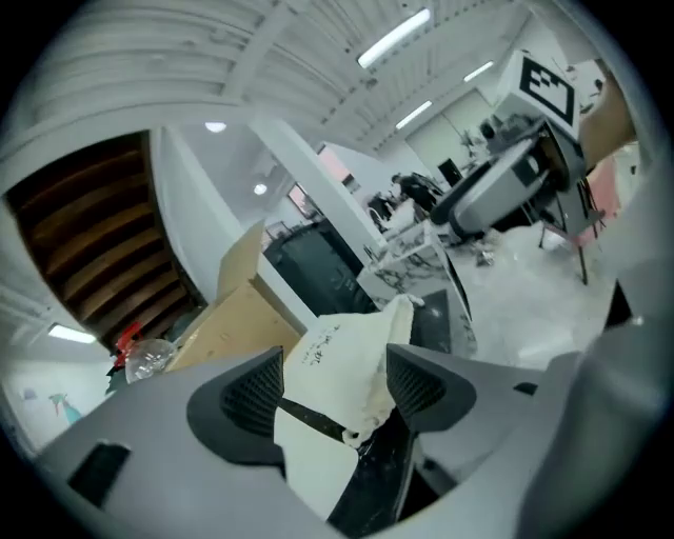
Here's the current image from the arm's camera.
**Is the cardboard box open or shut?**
The cardboard box is open, with a flap sticking up.

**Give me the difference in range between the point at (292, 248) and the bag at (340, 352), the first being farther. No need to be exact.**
The point at (292, 248) is 31 in farther back.

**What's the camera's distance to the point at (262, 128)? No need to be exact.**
Approximately 46 in.

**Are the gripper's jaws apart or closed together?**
The gripper is open, with a gap between its jaws.

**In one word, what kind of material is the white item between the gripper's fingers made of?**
Fabric

